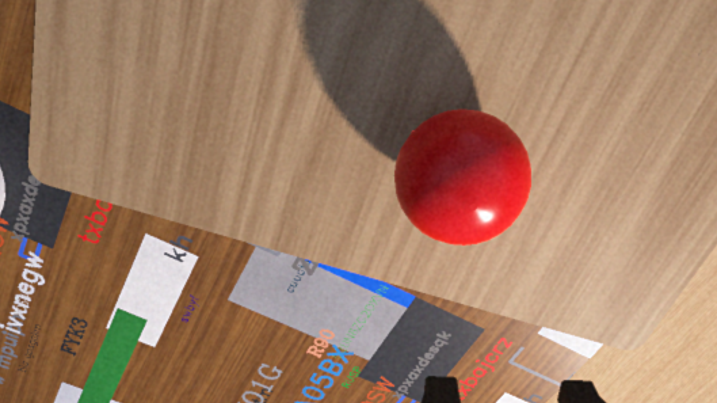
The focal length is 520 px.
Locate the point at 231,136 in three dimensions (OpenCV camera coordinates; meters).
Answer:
(-0.069, -0.035, 0.285)

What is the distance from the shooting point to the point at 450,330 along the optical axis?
1.112ft

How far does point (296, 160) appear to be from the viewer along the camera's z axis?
0.952ft

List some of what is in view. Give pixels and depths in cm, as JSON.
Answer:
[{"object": "ball", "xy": [462, 177], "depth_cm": 22.3}]

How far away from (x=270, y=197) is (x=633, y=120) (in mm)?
204

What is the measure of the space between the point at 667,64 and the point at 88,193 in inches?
12.65

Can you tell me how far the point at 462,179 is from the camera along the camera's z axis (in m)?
0.223

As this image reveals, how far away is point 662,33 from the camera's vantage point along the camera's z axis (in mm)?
257

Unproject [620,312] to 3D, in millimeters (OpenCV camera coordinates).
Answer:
(170, 72, 330)

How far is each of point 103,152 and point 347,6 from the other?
155 millimetres

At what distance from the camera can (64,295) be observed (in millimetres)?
333

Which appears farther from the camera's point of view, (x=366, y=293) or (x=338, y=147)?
(x=366, y=293)

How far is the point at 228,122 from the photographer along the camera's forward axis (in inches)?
11.09

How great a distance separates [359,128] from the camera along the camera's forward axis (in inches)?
11.07

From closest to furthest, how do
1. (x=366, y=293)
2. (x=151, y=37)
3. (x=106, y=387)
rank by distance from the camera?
(x=151, y=37) → (x=366, y=293) → (x=106, y=387)

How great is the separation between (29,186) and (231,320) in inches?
5.51

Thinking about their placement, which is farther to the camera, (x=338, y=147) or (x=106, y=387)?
(x=106, y=387)

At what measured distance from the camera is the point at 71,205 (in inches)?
12.02
